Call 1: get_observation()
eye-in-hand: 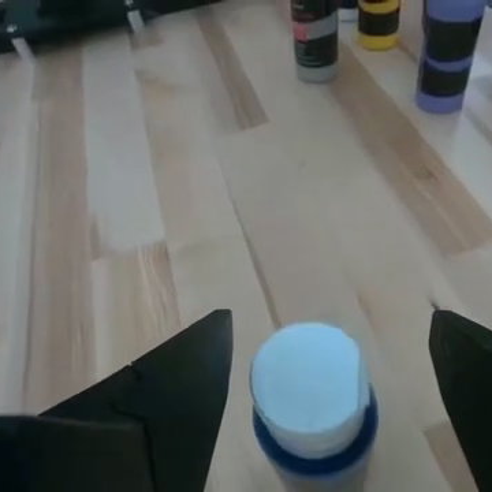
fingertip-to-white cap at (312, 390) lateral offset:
left: 0.3 in
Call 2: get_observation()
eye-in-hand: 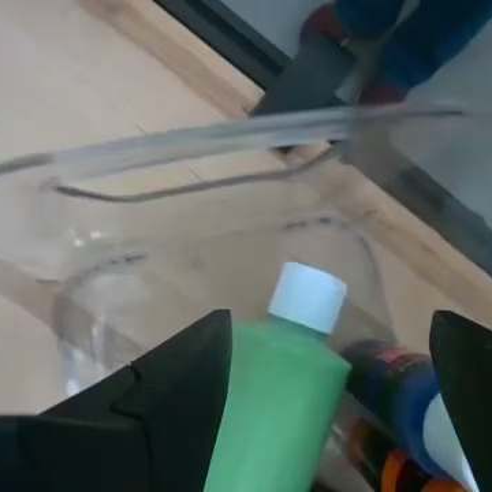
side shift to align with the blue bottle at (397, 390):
right: 0.9 in
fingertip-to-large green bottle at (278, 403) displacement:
left: 0.7 in, then down: 1.9 in, then forward: 1.2 in
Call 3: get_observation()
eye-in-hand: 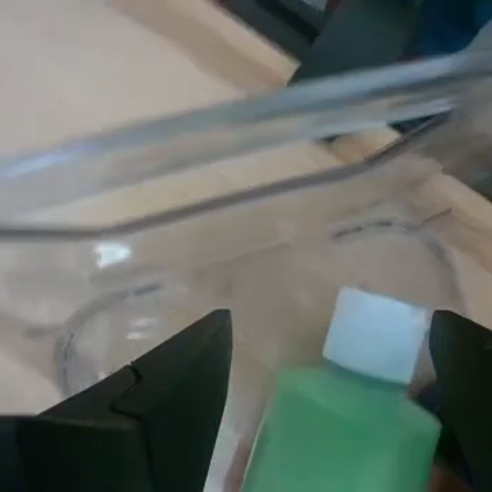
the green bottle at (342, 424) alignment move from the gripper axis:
right: 0.0 in, then down: 1.0 in
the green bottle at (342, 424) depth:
4.5 in
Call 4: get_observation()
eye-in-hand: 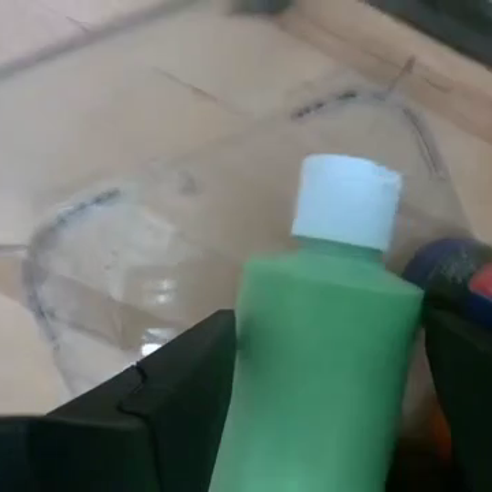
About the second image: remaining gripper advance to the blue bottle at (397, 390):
1.3 in
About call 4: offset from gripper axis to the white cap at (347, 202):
right: 0.1 in, then up: 1.1 in
